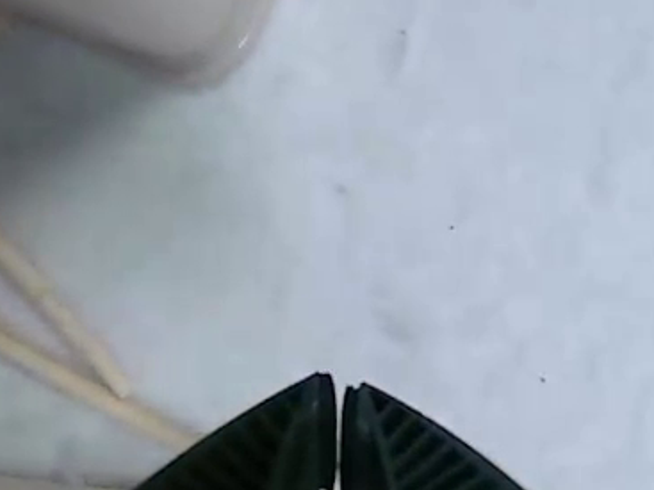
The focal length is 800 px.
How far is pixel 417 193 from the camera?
18.2cm

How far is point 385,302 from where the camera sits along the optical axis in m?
0.18

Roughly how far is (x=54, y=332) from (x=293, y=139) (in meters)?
0.07

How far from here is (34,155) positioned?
0.19 metres

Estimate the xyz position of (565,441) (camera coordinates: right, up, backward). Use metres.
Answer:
(0.056, -0.046, -0.183)

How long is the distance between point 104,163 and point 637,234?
0.12 meters

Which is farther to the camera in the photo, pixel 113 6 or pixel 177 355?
pixel 177 355

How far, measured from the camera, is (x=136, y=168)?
0.19 m

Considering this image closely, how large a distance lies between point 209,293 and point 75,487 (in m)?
0.06

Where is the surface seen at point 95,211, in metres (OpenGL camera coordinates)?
(-0.054, 0.008, -0.192)

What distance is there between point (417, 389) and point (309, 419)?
6.8 cm

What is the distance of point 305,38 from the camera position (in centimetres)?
18.2

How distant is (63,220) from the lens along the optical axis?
0.19 m

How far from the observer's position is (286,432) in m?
0.12

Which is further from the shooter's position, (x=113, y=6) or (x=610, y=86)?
(x=610, y=86)

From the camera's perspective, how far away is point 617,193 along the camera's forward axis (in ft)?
0.58

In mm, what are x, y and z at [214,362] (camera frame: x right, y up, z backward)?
(-27, -28, -192)

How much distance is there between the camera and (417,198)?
18.2 cm

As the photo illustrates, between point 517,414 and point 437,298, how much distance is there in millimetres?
33

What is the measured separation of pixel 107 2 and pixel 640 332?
0.13 meters
